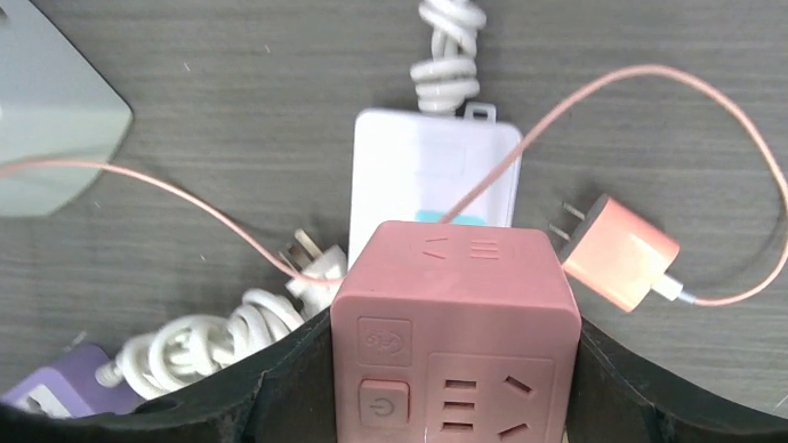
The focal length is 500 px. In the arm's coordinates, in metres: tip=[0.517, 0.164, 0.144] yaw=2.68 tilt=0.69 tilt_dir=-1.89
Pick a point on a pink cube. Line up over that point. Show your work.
Pink cube: at (452, 316)
Spot straight below the gripper: (455, 316)
Error right in the image: about 0.004 m
Error up in the image: about 0.011 m
Image right, in the arm's axes = (cos(yaw), sin(yaw)) = (cos(2.68), sin(2.68)) = (-0.895, 0.445)
Image up, in the arm's axes = (-sin(yaw), cos(yaw)) = (-0.445, -0.895)
Move = error right * image right + error up * image up = 0.004 * (-0.895, 0.445) + 0.011 * (-0.445, -0.895) = (-0.008, -0.008) m
New position = tip + move = (0.517, 0.164) + (-0.008, -0.008) = (0.509, 0.156) m
Distance to move = sqrt((-0.008)^2 + (-0.008)^2) = 0.011 m
Lined up before the move (within 0.02 m)? 0.011 < 0.02, so yes
